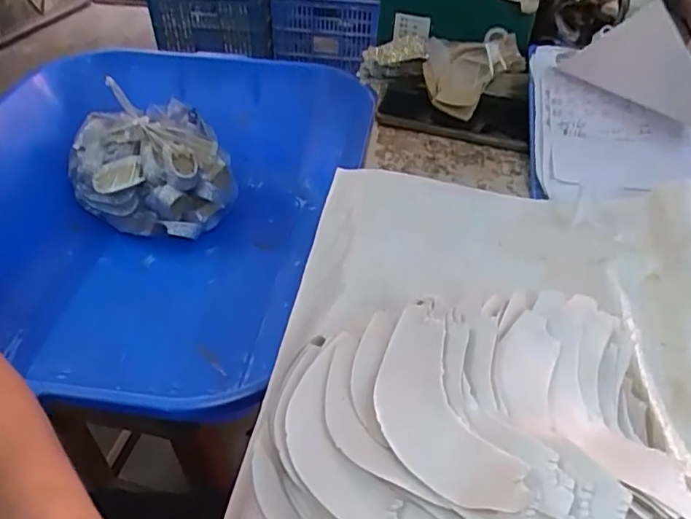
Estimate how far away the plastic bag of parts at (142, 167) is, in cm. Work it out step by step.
Endpoints: (78, 129), (228, 207)
Physical size ≈ 23.7 cm
Size in the image = √((228 − 78)² + (207 − 129)²) = 169 px
Focal length ≈ 570 px
Distance = focal length × physical size / size in the image = 570 × 23.7 / 169 = 79.9 cm
